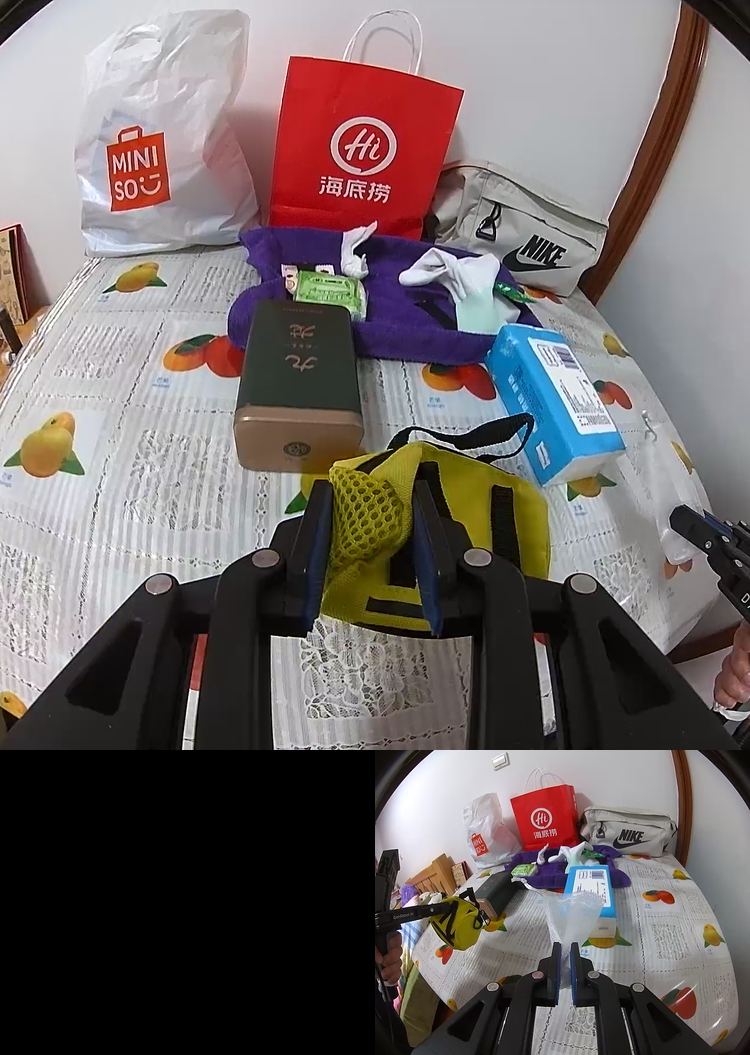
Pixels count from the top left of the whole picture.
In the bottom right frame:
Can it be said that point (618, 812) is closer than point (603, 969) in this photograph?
No

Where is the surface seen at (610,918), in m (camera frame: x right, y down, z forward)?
(0.065, 0.013, 0.203)

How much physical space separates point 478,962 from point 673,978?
345mm

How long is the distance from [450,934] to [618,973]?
0.826 ft

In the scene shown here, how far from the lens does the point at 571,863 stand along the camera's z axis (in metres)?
0.36

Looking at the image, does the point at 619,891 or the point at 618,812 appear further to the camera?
the point at 618,812

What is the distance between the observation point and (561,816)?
43.9cm

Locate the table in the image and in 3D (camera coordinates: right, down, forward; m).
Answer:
(668, 938), at (0.185, 0.051, 0.209)

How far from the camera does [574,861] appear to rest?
0.35 meters

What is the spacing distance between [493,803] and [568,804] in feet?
0.96

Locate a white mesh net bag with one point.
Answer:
(574,909)

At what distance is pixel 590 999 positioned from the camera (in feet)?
0.20

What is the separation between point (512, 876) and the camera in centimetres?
35.8

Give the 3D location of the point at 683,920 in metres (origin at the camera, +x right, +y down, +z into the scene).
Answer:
(0.247, 0.022, 0.228)

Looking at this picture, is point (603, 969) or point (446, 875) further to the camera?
point (446, 875)

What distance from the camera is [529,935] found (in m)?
0.27

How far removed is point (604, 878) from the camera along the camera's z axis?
269 millimetres

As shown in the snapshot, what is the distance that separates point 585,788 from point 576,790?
40mm

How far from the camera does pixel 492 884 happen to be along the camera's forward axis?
0.32 m
